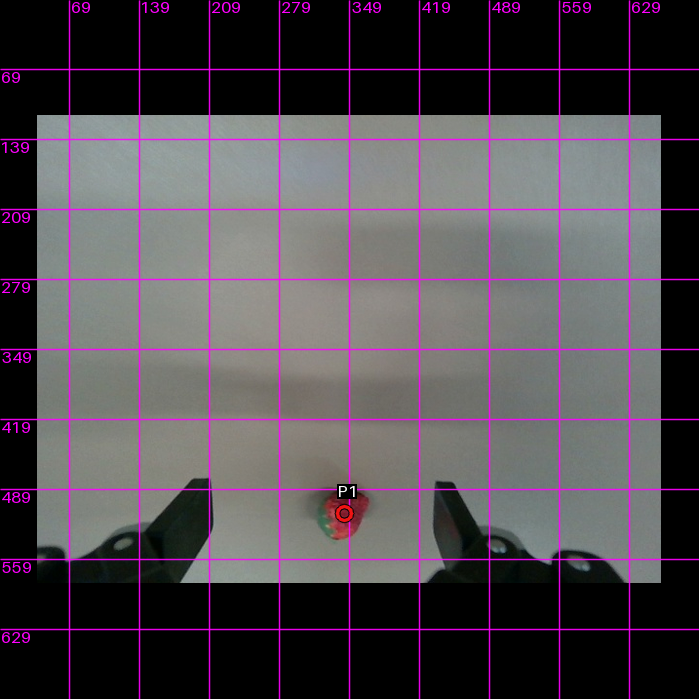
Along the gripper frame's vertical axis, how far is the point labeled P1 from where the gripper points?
Down 6.7 centimeters.
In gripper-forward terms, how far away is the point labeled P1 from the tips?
9.5 centimeters.
